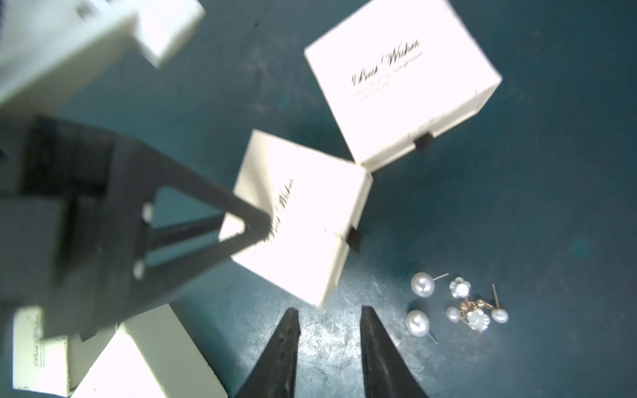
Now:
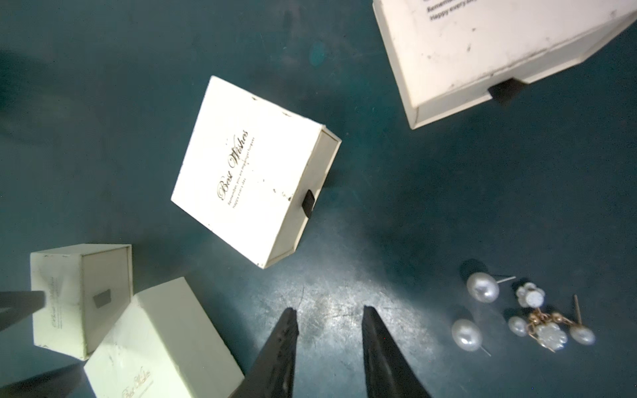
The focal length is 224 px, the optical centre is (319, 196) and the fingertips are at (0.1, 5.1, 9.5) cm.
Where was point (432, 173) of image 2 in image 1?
[379, 198]
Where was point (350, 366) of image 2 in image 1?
[324, 370]
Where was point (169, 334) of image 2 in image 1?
[155, 359]
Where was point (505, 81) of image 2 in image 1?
[423, 135]
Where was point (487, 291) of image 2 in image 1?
[425, 287]
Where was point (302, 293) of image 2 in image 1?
[278, 307]
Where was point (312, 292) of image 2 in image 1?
[287, 305]
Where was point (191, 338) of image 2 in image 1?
[176, 362]
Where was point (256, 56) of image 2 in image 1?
[234, 104]
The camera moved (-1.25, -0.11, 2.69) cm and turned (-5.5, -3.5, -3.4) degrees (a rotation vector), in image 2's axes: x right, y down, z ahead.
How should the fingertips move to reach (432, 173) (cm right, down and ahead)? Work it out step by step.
Same point in image 1: (379, 198)
Lens distortion: small
With the camera's turn undone = (379, 198) rotated by (5.5, 3.5, 3.4) degrees = (395, 180)
Disparity in x = 395 - 432 = -37 px
Pixels from centre = 395 - 319 = 76 px
Depth = (focal length * move right - pixels from centre * move ahead) / disparity = (224 * (-1.25) - 76 * 2.69) / (-37) = (-280 - 204.44) / (-37) = -484.44 / (-37) = 13.1 cm
Right of the camera = (x - centre x) * depth / focal length = (432 - 319) * 13.1 / 224 = 6.6 cm
Down from the camera = (y - centre y) * depth / focal length = (173 - 196) * 13.1 / 224 = -1.3 cm
From the fingertips = (right, down, depth) - fingertips = (6.6, -1.3, 13.1) - (0.1, 5.1, 9.5) = (6.5, -6.4, 3.6) cm
Between the fingers? no
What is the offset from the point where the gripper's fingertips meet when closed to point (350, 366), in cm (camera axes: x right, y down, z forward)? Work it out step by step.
Same point in image 1: (324, 370)
Lens distortion: small
With the camera's turn undone = (324, 370) rotated by (5.5, 3.5, 3.4) degrees = (328, 338)
Disparity in y = 338 - 366 = -28 px
Pixels from centre = 338 - 196 = 142 px
Depth = (focal length * move down - pixels from centre * move ahead) / disparity = (224 * (-0.11) - 142 * 2.69) / (-28) = (-24.64 - 381.98) / (-28) = -406.62 / (-28) = 14.5 cm
Right of the camera ≈ 2.0 cm
Down from the camera ≈ 10.3 cm
From the fingertips = (right, down, depth) - fingertips = (2.0, 10.3, 14.5) - (0.1, 5.1, 9.5) = (1.9, 5.2, 5.0) cm
Between the fingers? no
